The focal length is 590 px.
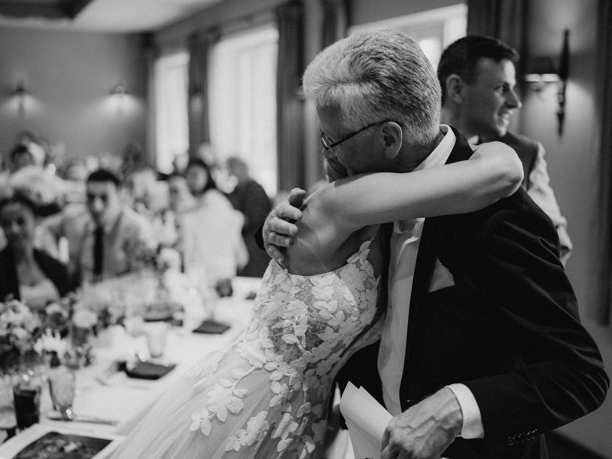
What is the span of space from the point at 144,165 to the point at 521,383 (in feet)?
26.7

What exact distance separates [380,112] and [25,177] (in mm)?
5313

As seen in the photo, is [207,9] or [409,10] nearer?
[409,10]

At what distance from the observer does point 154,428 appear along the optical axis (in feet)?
4.40

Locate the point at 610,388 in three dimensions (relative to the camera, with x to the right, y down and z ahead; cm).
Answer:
(175, 92, 339)

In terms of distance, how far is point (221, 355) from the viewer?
1383 millimetres

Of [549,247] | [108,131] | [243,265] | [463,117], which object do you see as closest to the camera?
[549,247]

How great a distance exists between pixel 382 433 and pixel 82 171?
851cm

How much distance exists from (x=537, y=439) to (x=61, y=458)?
1.15 meters

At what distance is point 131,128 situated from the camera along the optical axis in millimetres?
12598

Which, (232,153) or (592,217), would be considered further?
(232,153)

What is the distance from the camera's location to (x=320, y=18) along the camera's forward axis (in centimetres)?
677

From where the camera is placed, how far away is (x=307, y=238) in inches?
48.0

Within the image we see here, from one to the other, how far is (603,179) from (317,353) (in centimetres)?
265

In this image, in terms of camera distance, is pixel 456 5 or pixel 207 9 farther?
pixel 207 9

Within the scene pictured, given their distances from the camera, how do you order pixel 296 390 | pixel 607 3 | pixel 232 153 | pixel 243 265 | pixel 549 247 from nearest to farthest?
pixel 549 247 < pixel 296 390 < pixel 607 3 < pixel 243 265 < pixel 232 153

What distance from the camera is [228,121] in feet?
32.1

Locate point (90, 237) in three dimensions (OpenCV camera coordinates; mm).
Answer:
(-1516, 56, 4100)

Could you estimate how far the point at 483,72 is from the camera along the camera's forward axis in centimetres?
225

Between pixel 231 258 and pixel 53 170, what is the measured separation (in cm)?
536

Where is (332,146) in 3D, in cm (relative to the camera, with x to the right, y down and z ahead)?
(5, -17, 119)

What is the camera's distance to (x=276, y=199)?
674cm

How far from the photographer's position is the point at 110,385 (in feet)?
6.72
